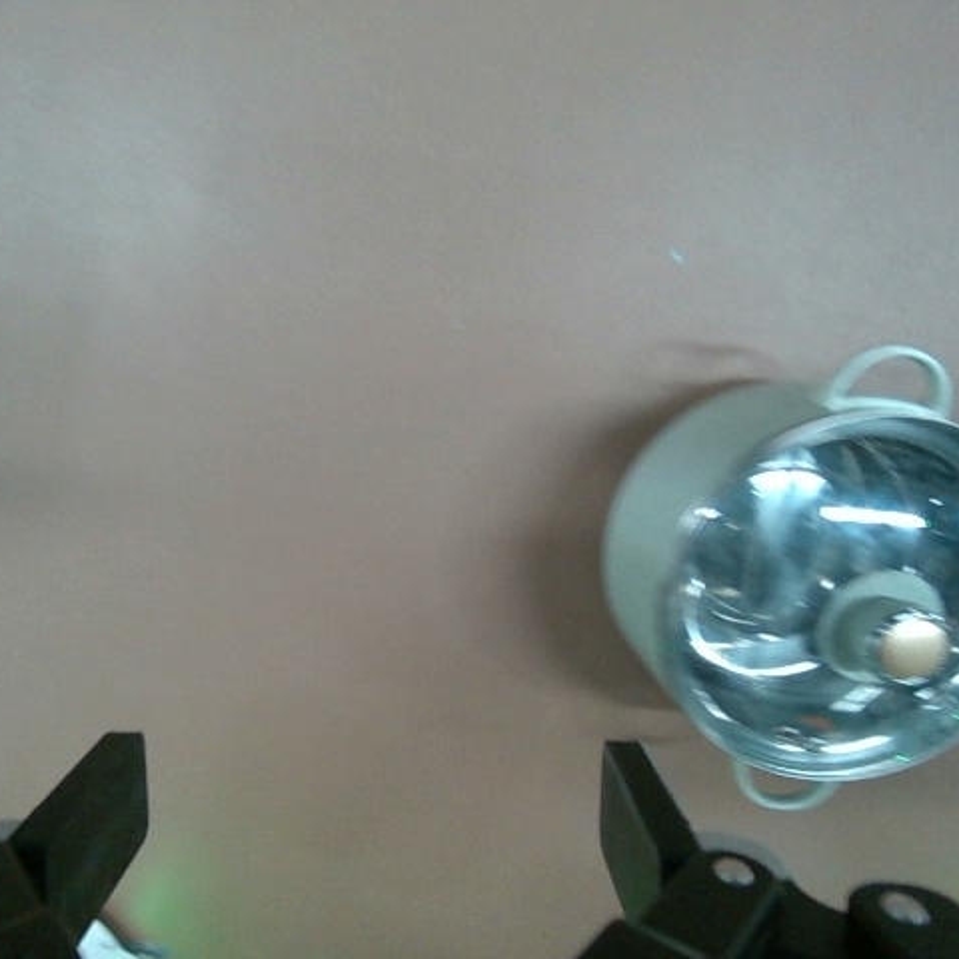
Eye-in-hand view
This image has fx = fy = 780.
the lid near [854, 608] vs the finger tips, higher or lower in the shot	Higher.
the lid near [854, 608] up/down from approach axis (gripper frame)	Down 2.8 cm.
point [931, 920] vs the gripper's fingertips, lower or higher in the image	Lower.
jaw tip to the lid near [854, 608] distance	36.3 cm.
